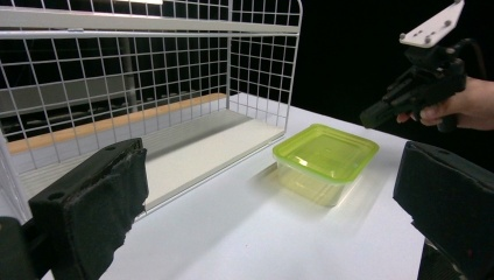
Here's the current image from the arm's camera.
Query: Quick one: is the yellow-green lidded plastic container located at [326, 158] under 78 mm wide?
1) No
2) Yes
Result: 1
